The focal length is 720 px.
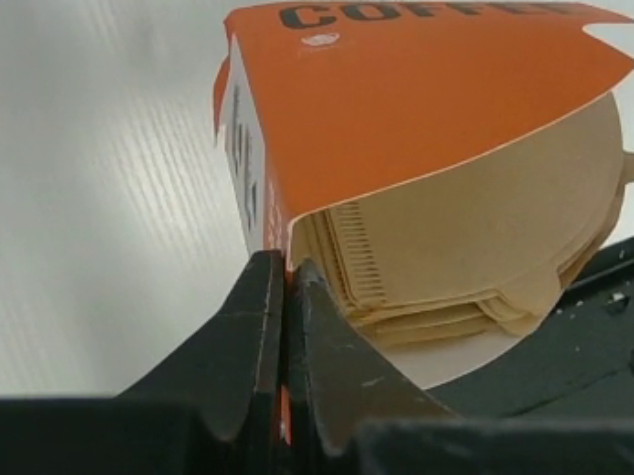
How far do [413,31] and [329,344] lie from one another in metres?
0.13

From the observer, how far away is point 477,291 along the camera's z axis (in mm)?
187

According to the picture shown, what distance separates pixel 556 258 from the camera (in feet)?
0.66

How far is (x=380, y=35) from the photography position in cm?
19.7

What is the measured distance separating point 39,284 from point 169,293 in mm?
66

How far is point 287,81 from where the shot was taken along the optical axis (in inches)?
6.92

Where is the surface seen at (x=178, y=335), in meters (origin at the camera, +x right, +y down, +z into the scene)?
(-0.075, 0.052, 0.385)

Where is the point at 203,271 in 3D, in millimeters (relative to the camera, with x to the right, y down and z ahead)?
(-60, 18, 379)

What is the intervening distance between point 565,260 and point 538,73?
0.177 ft

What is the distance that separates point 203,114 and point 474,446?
0.33 metres

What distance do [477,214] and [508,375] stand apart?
297mm

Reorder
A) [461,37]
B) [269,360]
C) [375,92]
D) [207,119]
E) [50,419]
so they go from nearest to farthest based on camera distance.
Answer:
[50,419] → [269,360] → [375,92] → [461,37] → [207,119]

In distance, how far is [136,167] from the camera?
1.145 feet

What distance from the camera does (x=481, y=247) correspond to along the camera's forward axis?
0.19m

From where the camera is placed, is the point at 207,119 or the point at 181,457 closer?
the point at 181,457

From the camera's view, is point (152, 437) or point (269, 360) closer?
point (152, 437)

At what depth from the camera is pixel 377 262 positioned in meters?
0.18

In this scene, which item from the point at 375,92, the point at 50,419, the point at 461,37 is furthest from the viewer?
the point at 461,37

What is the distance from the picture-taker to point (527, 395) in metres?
0.48

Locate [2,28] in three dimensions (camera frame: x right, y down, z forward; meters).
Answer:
(-0.142, -0.094, 0.308)

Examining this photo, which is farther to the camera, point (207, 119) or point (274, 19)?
point (207, 119)

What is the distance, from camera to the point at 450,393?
45.6 cm

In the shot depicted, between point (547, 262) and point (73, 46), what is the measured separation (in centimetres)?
23.4
